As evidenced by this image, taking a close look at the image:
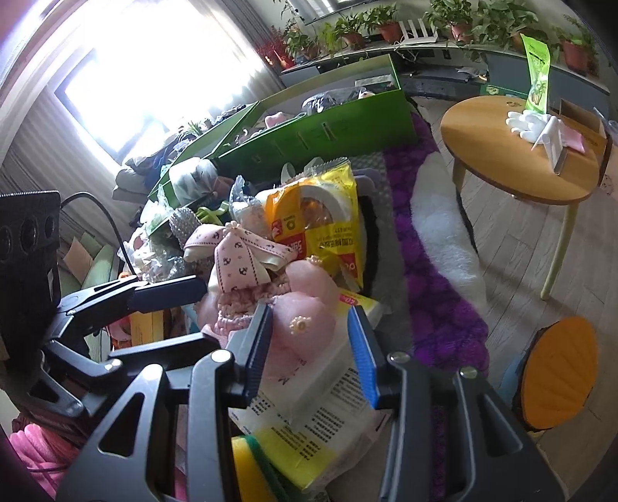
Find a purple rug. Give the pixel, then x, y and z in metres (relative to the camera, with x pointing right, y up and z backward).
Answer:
(432, 278), at (0.082, -0.018, -0.145)

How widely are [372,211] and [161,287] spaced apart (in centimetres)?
17.8

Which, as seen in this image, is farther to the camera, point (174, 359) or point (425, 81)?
point (425, 81)

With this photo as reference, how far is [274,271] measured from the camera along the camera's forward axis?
141mm

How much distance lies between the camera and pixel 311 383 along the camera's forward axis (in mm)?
107

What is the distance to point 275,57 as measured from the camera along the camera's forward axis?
1.792 m

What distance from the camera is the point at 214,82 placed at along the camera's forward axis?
1975 mm

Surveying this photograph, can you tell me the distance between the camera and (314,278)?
133mm

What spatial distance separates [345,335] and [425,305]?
58mm

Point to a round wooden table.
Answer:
(517, 155)

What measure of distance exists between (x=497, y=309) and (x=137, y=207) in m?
2.920

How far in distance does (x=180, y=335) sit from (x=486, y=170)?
0.475 m

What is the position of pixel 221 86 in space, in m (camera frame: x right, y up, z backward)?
(-0.997, 1.836, -2.032)

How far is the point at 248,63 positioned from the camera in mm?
1965

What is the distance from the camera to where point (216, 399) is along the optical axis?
55mm

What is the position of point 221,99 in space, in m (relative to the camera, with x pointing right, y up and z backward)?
(-1.002, 1.713, -2.125)

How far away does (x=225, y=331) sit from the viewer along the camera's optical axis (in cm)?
11.6

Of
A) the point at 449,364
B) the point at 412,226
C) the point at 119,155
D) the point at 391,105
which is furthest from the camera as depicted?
the point at 119,155

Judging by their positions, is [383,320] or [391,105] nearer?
[383,320]
